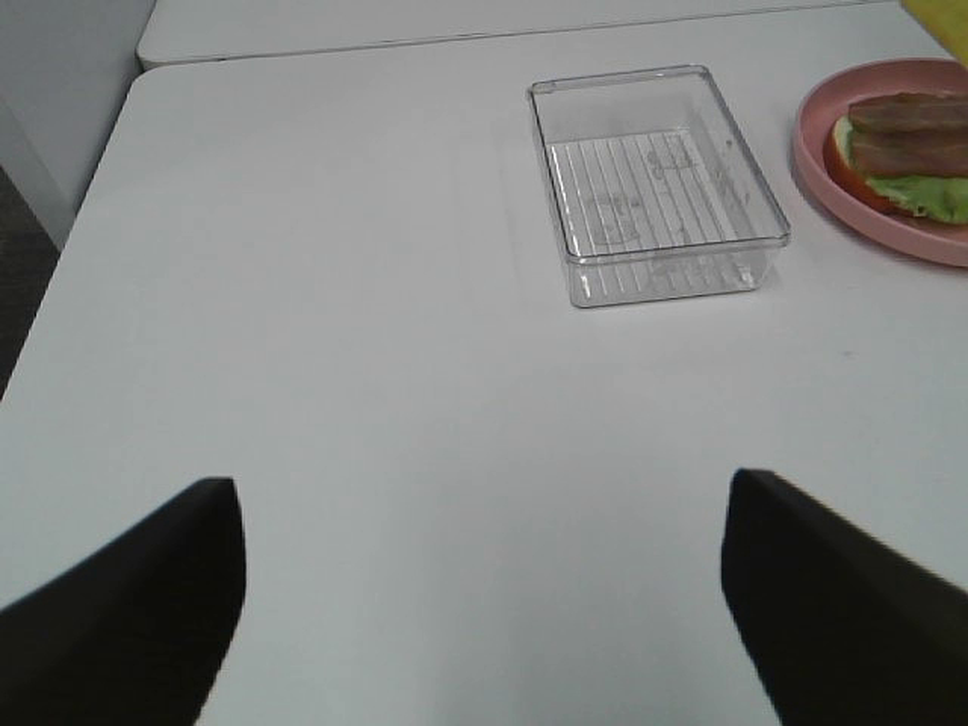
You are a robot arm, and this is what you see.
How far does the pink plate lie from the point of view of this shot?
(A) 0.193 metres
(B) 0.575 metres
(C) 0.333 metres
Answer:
(B)
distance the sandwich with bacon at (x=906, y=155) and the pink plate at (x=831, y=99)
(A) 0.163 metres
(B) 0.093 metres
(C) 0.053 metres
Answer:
(B)
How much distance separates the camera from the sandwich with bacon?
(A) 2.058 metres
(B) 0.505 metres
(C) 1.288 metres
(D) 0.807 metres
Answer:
(B)
